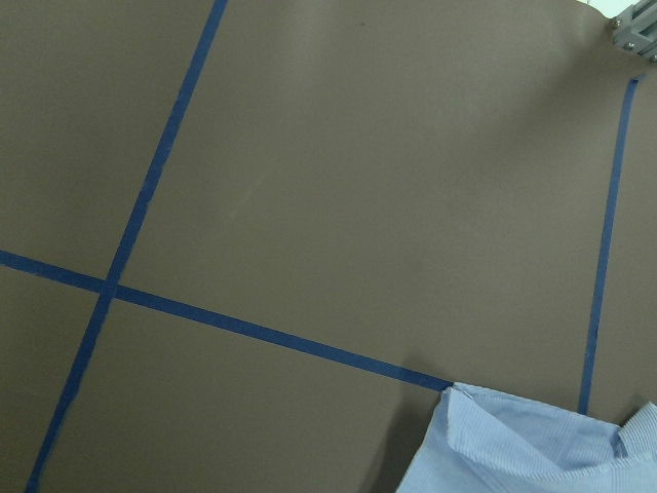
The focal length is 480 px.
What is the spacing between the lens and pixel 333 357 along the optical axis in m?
0.37

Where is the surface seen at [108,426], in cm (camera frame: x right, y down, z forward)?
(-15.3, 12.3, 33.0)

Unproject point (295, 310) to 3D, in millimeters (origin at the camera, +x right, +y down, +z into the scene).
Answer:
(-26, 47, 369)

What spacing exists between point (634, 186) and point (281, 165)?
341 millimetres

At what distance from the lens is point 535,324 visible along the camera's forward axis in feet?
1.35

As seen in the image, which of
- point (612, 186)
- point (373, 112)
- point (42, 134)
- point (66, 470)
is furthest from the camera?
point (612, 186)

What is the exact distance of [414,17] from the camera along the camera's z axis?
1.431 ft

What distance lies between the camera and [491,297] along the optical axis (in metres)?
0.41

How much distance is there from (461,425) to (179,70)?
1.181ft

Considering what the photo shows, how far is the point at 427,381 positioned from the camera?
38.3 centimetres

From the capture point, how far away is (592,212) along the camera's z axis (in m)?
0.44

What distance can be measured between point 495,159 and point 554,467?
10.39 inches

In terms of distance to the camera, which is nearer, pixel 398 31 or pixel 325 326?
pixel 325 326

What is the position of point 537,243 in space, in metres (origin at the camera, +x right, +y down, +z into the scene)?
(0.185, -0.005, 0.425)

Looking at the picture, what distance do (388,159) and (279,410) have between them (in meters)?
0.22

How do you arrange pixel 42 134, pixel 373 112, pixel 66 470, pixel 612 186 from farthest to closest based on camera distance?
pixel 612 186, pixel 373 112, pixel 42 134, pixel 66 470

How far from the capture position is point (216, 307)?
1.171 feet

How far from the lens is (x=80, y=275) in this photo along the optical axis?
1.119 ft

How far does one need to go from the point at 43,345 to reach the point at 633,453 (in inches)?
18.71

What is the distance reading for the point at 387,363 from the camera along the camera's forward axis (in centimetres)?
37.9

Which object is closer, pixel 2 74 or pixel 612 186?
pixel 2 74

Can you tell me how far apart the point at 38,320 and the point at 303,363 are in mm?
189
